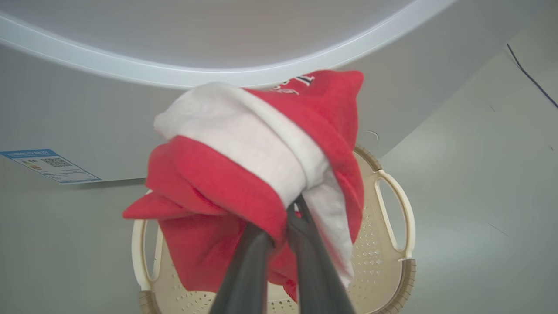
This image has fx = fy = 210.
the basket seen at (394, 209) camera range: 18.6 in
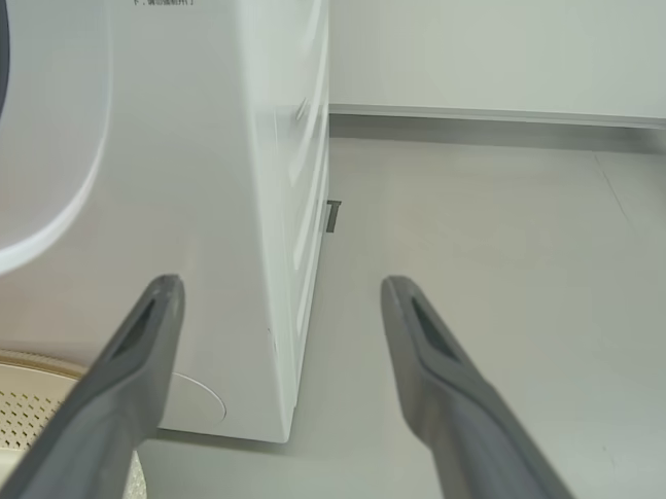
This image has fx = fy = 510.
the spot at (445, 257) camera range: 29.6 in
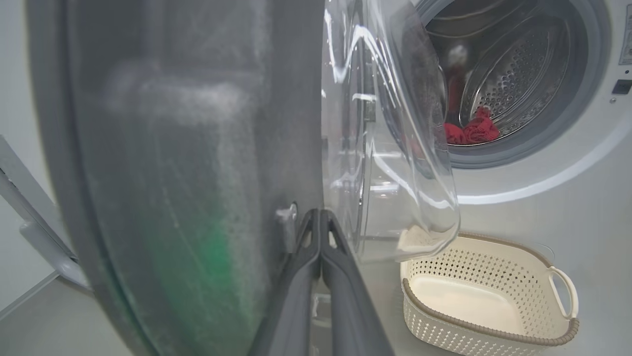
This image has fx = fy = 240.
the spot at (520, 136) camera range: 17.0 in
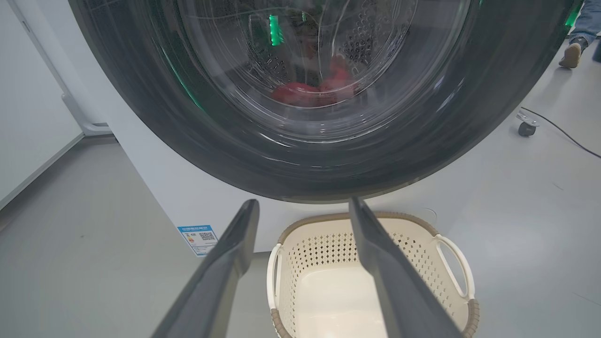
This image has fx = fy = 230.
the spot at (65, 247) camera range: 16.5 in
